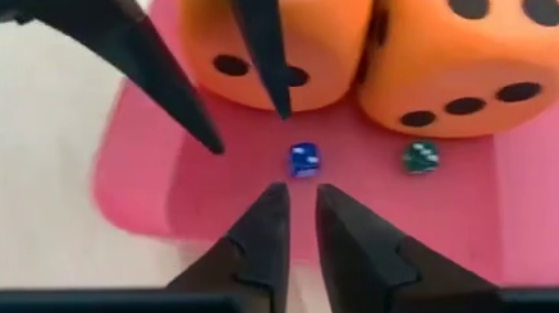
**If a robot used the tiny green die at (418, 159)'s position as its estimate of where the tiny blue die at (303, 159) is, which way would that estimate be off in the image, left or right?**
right

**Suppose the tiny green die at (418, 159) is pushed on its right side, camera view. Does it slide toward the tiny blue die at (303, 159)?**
yes

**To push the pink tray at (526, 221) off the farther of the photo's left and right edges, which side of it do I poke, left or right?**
right

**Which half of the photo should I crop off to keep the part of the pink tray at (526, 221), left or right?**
left

